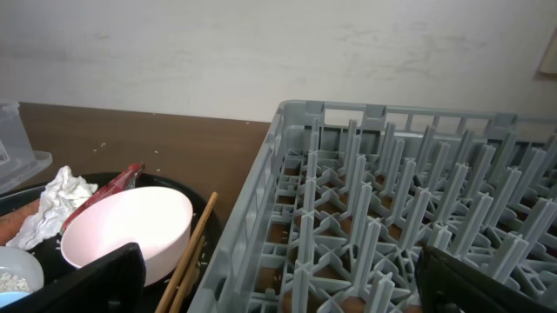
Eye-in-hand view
Question: After going 0.5 m forward, am I still short of the shallow black tray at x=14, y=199? (Y/N)
Answer: N

Question: what is distance of the pale pink bowl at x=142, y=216 to the camera
I need it in m. No need to be exact. Digits only.
Answer: 0.33

Question: Does aligning the hand with the shallow black tray involve moving right? (Y/N)
Answer: N

Question: How far is the pale pink bowl displaced sideways from the gripper fingers in m? No need to be exact. Digits only. Positive means right.
Answer: -0.16

